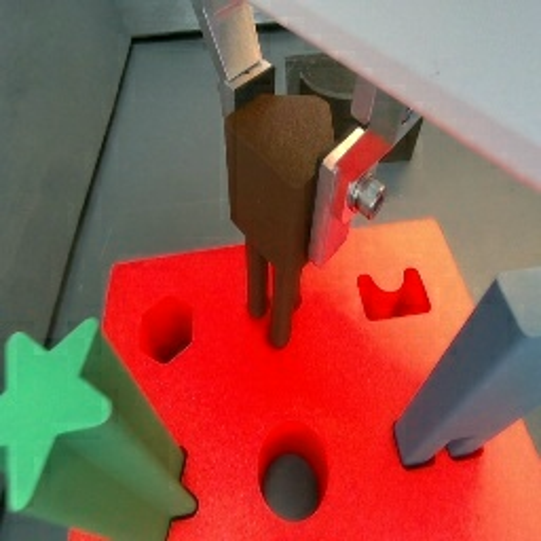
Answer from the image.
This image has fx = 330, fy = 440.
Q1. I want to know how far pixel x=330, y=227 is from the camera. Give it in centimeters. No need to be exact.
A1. 12 centimeters

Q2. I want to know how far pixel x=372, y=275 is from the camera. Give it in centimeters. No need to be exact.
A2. 21 centimeters

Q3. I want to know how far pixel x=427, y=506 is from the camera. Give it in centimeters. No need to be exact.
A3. 15 centimeters

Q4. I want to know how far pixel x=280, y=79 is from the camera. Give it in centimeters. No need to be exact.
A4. 41 centimeters

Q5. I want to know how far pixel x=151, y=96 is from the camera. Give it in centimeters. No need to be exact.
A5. 41 centimeters

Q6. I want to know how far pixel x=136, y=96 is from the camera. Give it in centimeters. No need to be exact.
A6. 41 centimeters

